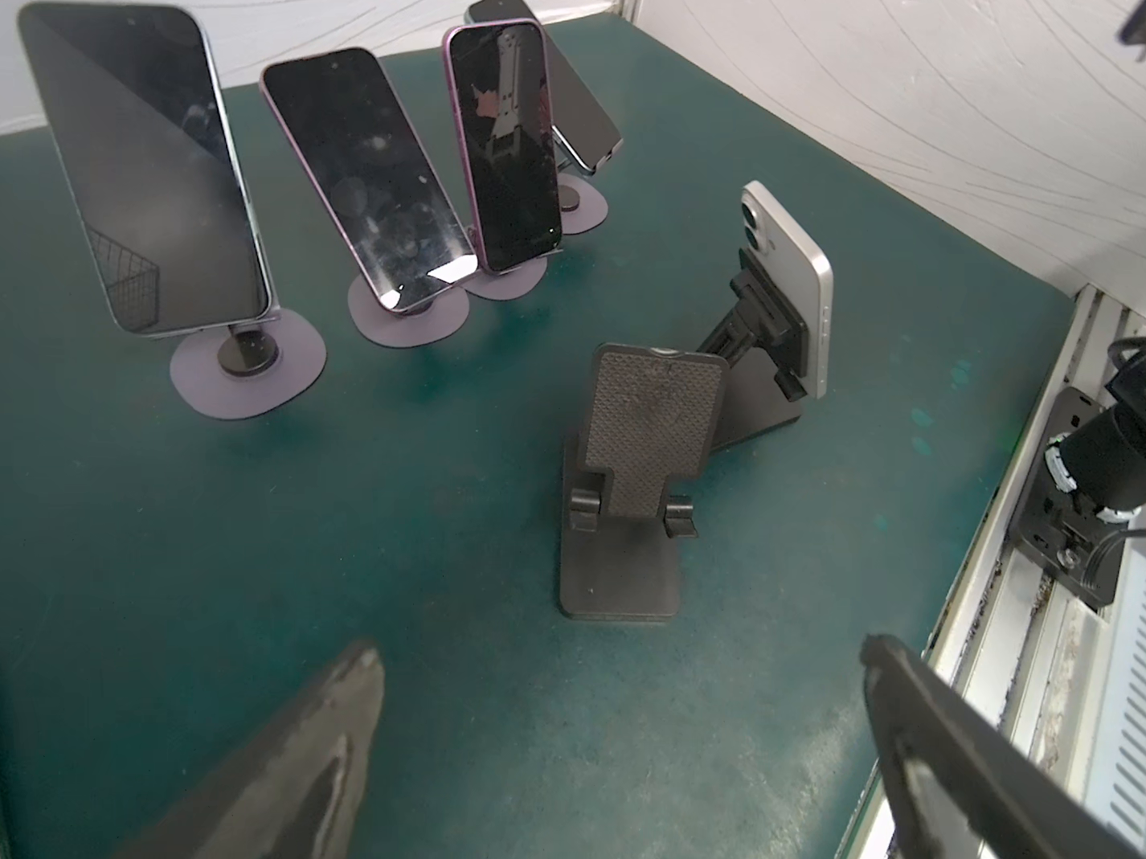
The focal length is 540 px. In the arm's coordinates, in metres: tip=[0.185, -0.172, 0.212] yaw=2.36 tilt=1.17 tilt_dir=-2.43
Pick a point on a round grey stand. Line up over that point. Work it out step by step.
Round grey stand: at (391, 330)
Going straight down, the gripper lands at: (525, 785)
Offset right in the image ≈ -0.120 m
Offset up in the image ≈ 0.244 m
Image right, in the arm's axes = (cos(yaw), sin(yaw)) = (cos(2.36), sin(2.36)) = (-0.710, 0.704)
Image up, in the arm's axes = (-sin(yaw), cos(yaw)) = (-0.704, -0.710)
Move = offset right × image right + offset up × image up = -0.120 × (-0.710, 0.704) + 0.244 × (-0.704, -0.710) = (-0.087, -0.258) m
New position = tip + move = (0.185, -0.172) + (-0.087, -0.258) = (0.098, -0.430) m
Distance to move = √((-0.087)² + (-0.258)²) = 0.272 m
Lined up to begin with (within 0.02 m)? 0.272 ≥ 0.02, so no
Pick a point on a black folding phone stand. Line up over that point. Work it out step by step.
Black folding phone stand: at (643, 440)
Going straight down, the gripper lands at: (525, 785)
Offset right in the image ≈ 0.041 m
Offset up in the image ≈ 0.128 m
Image right, in the arm's axes = (cos(yaw), sin(yaw)) = (cos(2.36), sin(2.36)) = (-0.710, 0.704)
Image up, in the arm's axes = (-sin(yaw), cos(yaw)) = (-0.704, -0.710)
Move = offset right × image right + offset up × image up = 0.041 × (-0.710, 0.704) + 0.128 × (-0.704, -0.710) = (-0.119, -0.062) m
New position = tip + move = (0.185, -0.172) + (-0.119, -0.062) = (0.066, -0.234) m
Distance to move = √((-0.119)² + (-0.062)²) = 0.134 m
Lined up to begin with (within 0.02 m)? 0.134 ≥ 0.02, so no
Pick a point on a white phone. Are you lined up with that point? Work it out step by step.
White phone: at (793, 259)
Going straight down, the gripper lands at: (525, 785)
Offset right in the image ≈ 0.102 m
Offset up in the image ≈ 0.188 m
Image right, in the arm's axes = (cos(yaw), sin(yaw)) = (cos(2.36), sin(2.36)) = (-0.710, 0.704)
Image up, in the arm's axes = (-sin(yaw), cos(yaw)) = (-0.704, -0.710)
Move = offset right × image right + offset up × image up = 0.102 × (-0.710, 0.704) + 0.188 × (-0.704, -0.710) = (-0.205, -0.062) m
New position = tip + move = (0.185, -0.172) + (-0.205, -0.062) = (-0.020, -0.234) m
Distance to move = √((-0.205)² + (-0.062)²) = 0.214 m
Lined up (within 0.02 m)? 0.214 ≥ 0.02, so no
